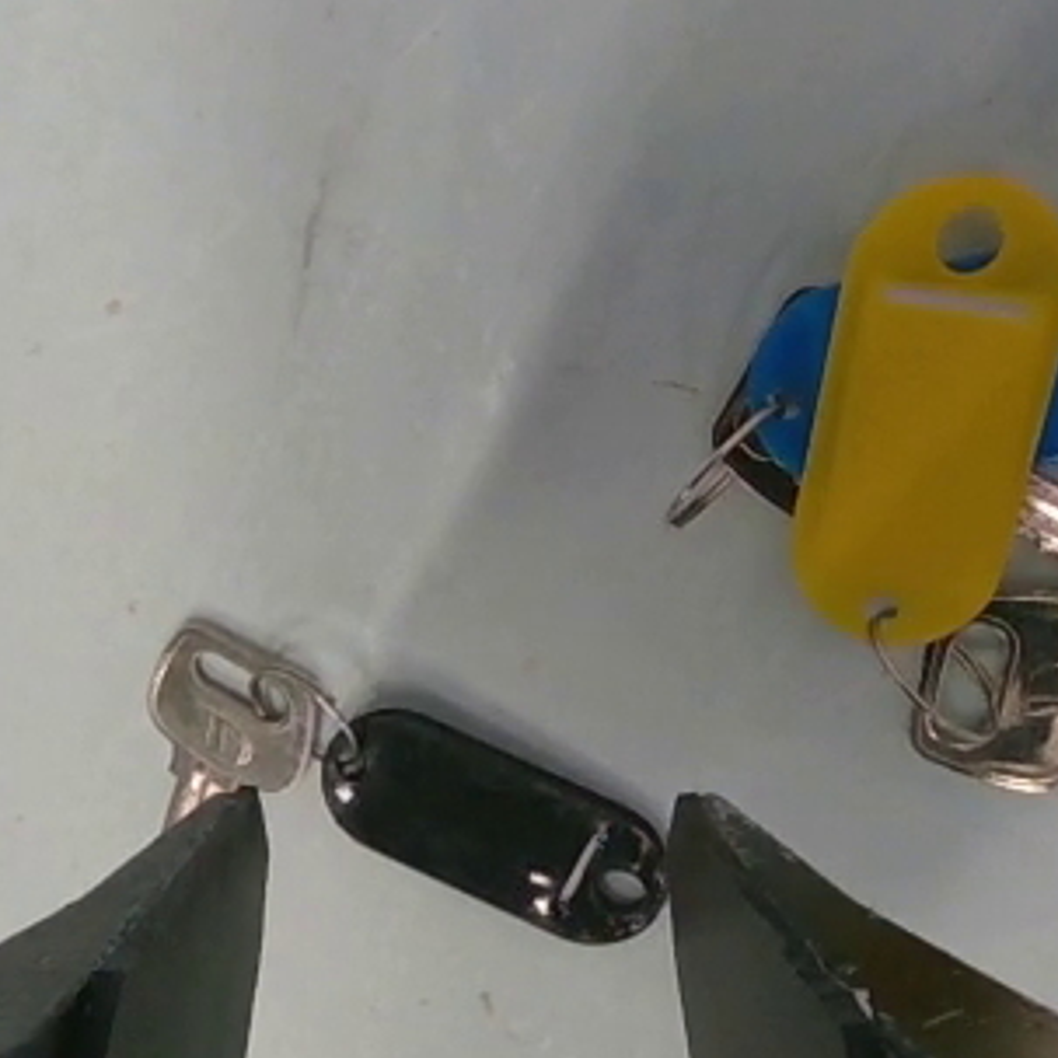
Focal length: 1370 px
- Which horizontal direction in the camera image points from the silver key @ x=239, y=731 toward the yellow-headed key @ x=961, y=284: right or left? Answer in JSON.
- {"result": "right"}
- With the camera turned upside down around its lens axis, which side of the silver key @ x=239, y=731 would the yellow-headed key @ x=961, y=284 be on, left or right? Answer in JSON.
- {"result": "left"}
